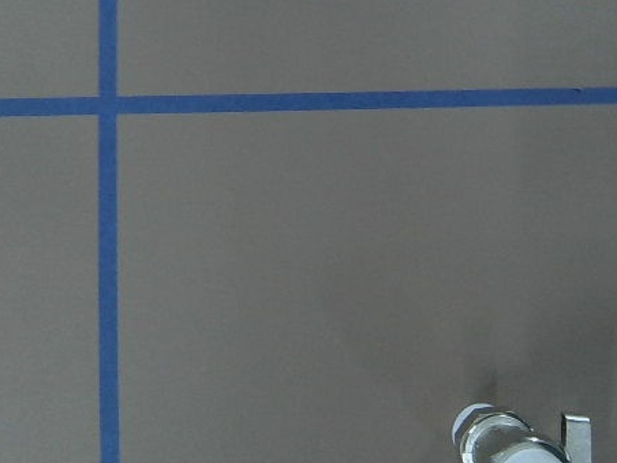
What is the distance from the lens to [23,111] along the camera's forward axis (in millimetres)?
354

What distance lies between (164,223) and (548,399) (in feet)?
0.79

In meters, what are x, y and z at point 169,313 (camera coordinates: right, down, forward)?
(-0.076, 0.045, 0.356)

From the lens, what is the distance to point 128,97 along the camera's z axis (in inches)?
14.01

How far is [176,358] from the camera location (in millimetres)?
357

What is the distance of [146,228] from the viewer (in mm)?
356

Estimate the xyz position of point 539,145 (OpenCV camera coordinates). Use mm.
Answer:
(135, -50, 362)

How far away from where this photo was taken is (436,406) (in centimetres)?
36.0

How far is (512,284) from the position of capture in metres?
0.36

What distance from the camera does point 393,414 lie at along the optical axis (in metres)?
0.36

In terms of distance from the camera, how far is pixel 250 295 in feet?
1.17

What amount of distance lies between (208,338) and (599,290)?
0.741 feet

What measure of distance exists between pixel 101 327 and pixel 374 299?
0.15 meters

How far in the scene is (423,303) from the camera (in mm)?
360

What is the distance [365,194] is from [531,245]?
0.10 metres

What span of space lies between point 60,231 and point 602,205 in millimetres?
308

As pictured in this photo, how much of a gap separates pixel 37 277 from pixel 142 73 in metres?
0.13

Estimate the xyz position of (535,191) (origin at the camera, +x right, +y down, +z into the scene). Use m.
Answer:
(0.132, -0.023, 0.362)
